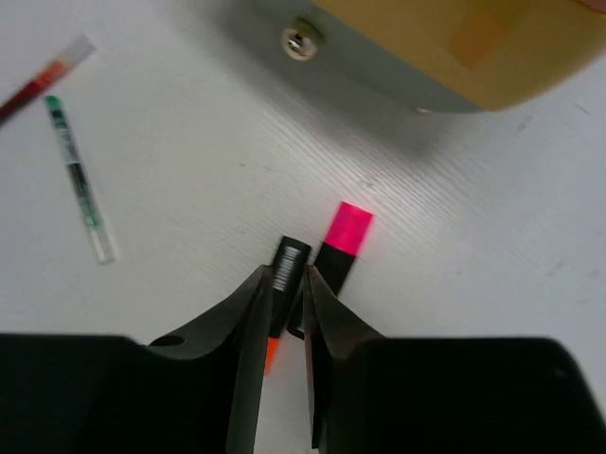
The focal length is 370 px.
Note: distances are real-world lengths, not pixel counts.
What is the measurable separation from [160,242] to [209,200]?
53 millimetres

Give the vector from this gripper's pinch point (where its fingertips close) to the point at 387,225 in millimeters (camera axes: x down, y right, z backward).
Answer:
(-22, 68, -122)

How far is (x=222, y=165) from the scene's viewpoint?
0.286m

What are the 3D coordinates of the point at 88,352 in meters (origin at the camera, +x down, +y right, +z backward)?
(0.011, -0.019, -0.033)

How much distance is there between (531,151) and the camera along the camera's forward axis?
0.840 feet

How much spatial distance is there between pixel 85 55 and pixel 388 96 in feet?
0.800

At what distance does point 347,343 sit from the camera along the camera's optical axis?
0.245ft

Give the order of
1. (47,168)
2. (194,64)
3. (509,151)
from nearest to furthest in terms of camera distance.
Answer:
(509,151) → (194,64) → (47,168)

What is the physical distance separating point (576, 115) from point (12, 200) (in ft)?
1.448

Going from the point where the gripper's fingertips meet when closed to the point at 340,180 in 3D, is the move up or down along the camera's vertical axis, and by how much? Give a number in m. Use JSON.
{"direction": "up", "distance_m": 0.055}

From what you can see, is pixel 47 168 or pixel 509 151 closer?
pixel 509 151

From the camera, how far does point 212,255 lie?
290 millimetres

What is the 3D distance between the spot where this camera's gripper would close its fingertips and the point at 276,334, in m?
0.138

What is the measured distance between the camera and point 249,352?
0.085 metres

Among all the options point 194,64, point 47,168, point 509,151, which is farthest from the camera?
point 47,168

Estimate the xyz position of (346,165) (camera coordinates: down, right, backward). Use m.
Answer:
(-0.050, 0.032, -0.273)

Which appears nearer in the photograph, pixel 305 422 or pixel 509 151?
pixel 509 151

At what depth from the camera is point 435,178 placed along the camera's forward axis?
265 mm

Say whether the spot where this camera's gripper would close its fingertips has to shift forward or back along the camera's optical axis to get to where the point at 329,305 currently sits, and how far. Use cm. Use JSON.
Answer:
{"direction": "back", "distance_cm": 4.8}

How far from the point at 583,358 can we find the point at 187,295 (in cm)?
29.3

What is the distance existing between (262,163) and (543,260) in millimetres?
213

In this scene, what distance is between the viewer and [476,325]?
0.266 meters

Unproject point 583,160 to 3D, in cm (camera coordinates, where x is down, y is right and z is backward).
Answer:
(-5.0, 19.3, -25.2)

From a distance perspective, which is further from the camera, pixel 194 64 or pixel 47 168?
pixel 47 168

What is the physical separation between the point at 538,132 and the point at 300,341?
0.227m

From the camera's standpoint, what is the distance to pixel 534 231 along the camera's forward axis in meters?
0.258

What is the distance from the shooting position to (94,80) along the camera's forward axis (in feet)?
0.974
